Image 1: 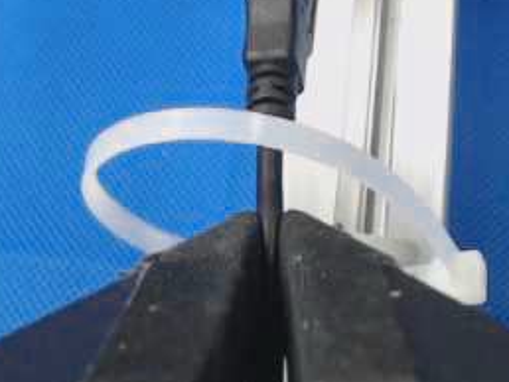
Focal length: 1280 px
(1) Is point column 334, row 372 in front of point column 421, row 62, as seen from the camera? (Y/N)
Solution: Y
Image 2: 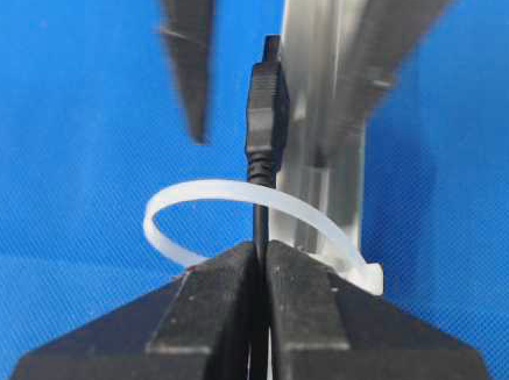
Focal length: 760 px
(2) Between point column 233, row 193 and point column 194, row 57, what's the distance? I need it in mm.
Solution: Just about 35 millimetres.
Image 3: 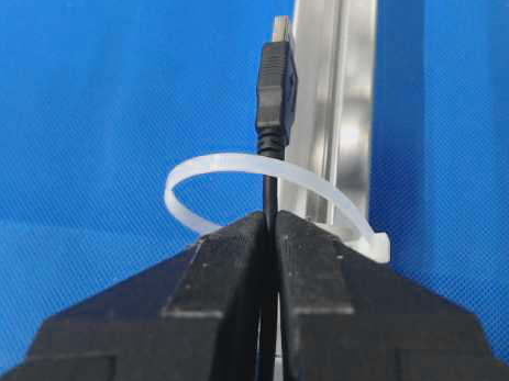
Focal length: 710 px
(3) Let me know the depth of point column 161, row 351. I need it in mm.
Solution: It's about 73 millimetres away.
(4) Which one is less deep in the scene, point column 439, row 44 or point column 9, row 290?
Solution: Point column 9, row 290 sits closer.
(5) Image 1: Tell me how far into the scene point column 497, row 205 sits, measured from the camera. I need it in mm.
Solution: I'd say 248 millimetres.
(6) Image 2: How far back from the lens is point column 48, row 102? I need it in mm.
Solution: Looks like 276 millimetres.
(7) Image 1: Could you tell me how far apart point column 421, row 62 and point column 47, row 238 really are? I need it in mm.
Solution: Roughly 78 millimetres in a straight line.
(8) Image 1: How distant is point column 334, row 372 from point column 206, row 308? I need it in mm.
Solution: About 22 millimetres, straight-line.
